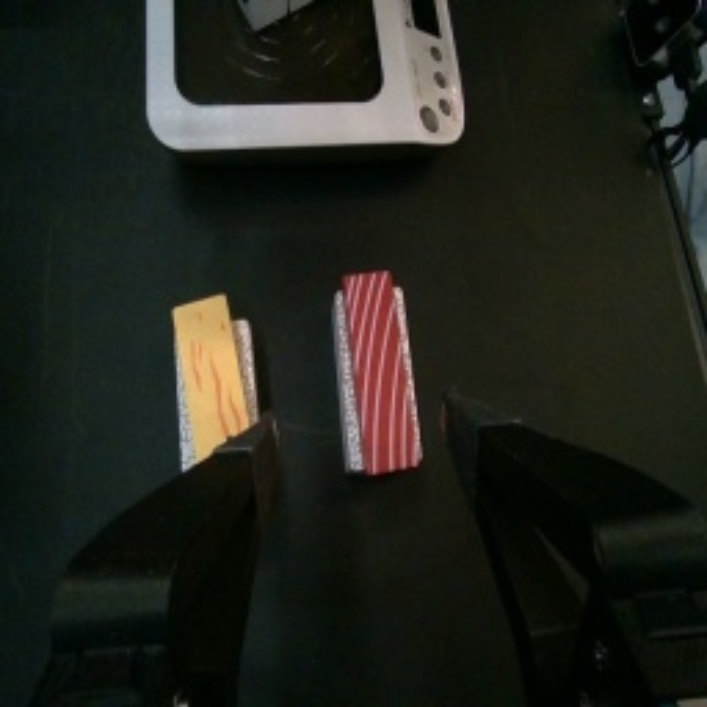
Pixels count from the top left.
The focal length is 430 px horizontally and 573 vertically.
farther target (the surface at (526, 161), the surface at (89, 310)): the surface at (526, 161)
nearer of the surface at (412, 349) and the surface at (564, 153): the surface at (412, 349)
the surface at (285, 528) observed depth: 9 in
the surface at (517, 274) range from camera: 11 in
depth of the surface at (545, 423): 10 in
the surface at (564, 153) ↔ the surface at (89, 310) distance: 12 in
